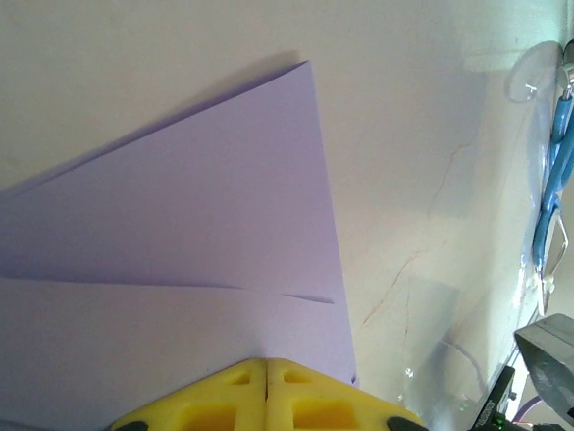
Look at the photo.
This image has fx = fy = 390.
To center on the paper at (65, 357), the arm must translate left.
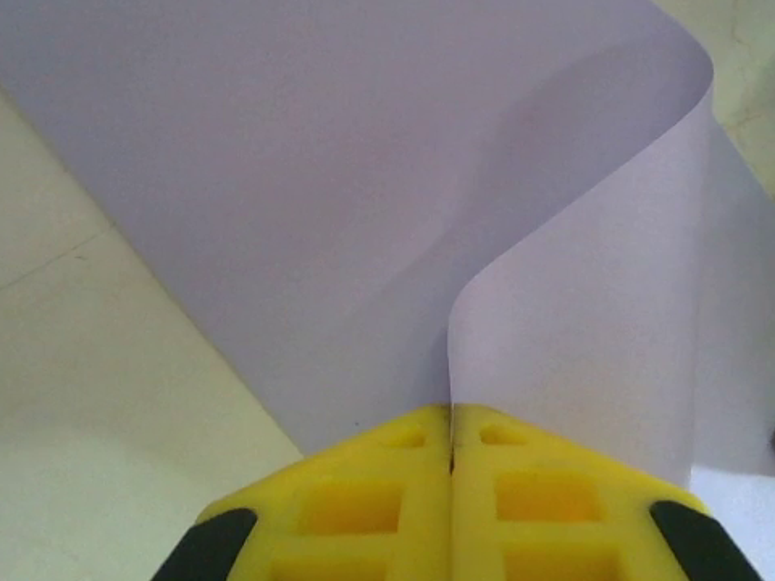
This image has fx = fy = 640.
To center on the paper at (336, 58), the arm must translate left.
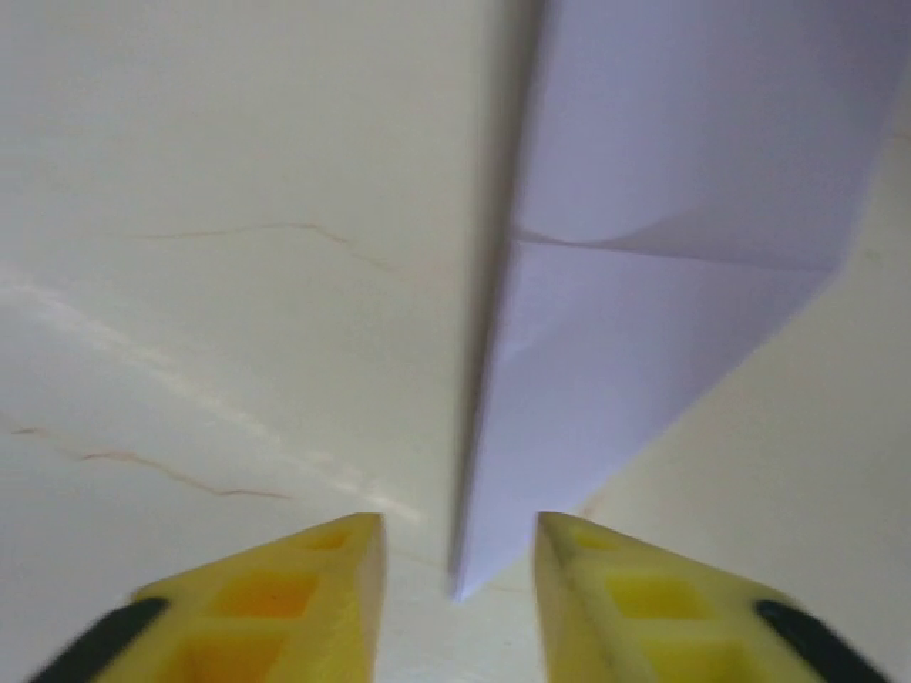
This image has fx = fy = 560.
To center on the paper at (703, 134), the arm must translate right.
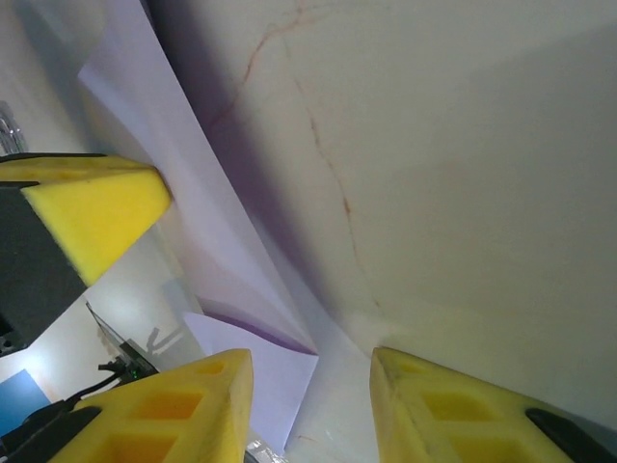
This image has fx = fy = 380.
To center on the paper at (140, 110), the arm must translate left.
